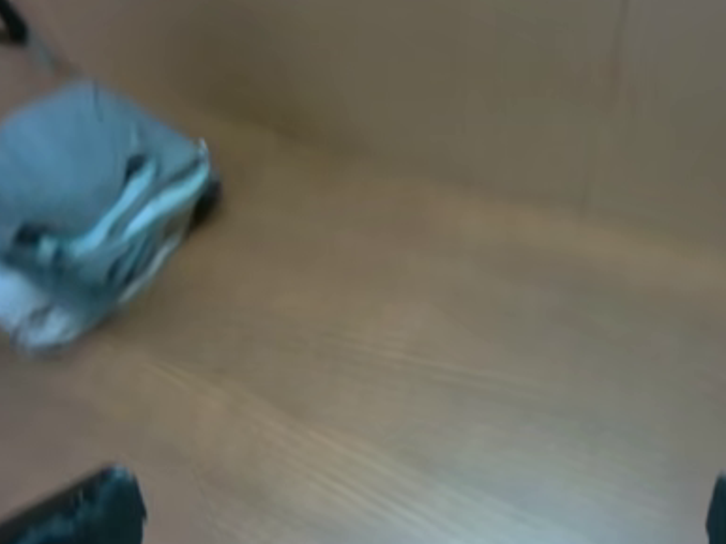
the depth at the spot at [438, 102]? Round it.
70 centimetres
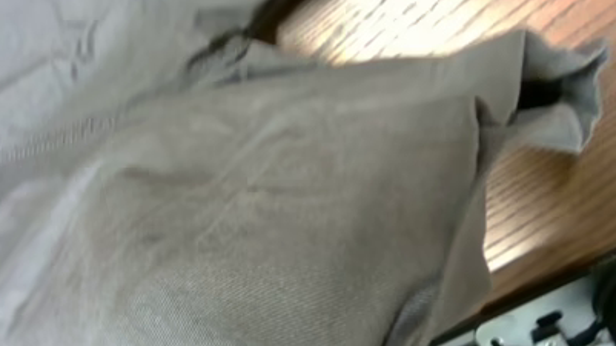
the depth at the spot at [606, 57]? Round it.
27 centimetres
